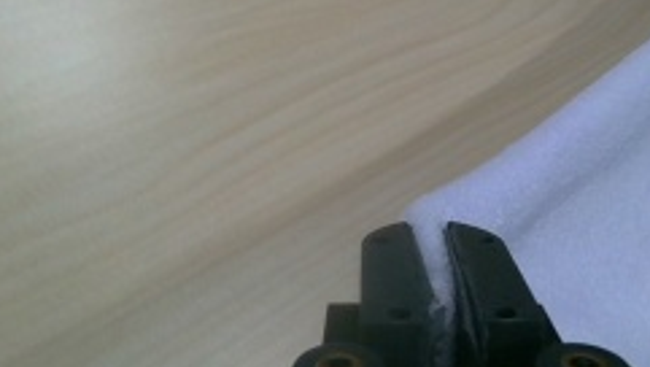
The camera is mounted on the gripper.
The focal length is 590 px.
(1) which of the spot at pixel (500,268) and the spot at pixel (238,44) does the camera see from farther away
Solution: the spot at pixel (238,44)
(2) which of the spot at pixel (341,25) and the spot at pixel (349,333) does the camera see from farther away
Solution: the spot at pixel (341,25)
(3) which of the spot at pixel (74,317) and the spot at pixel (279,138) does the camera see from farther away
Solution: the spot at pixel (279,138)
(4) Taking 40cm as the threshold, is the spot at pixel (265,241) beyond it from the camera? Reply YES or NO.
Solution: NO
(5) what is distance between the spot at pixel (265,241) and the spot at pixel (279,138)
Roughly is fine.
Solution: ~5cm
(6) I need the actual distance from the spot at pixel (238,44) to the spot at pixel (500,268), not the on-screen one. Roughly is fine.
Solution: ~22cm
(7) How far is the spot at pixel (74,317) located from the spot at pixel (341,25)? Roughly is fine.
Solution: ~19cm
